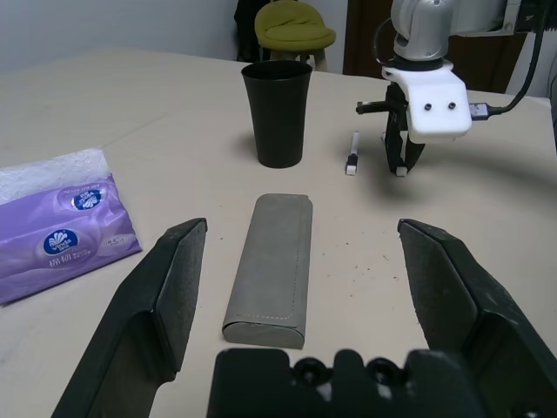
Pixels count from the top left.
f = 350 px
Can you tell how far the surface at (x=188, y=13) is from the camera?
187.9 cm or so.
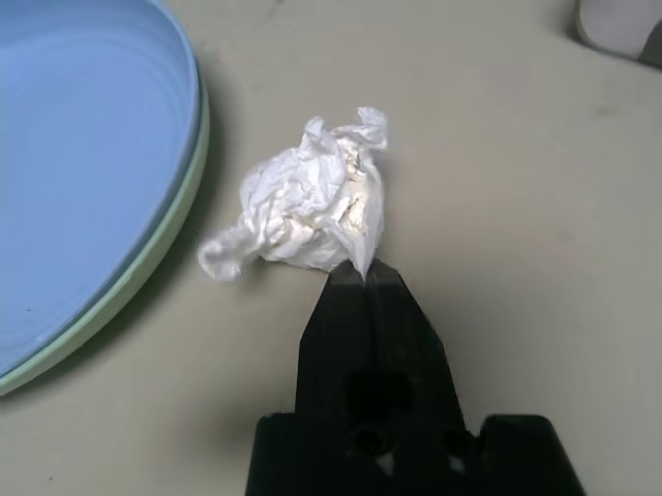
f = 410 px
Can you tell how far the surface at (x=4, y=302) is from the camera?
15.3 cm or so.
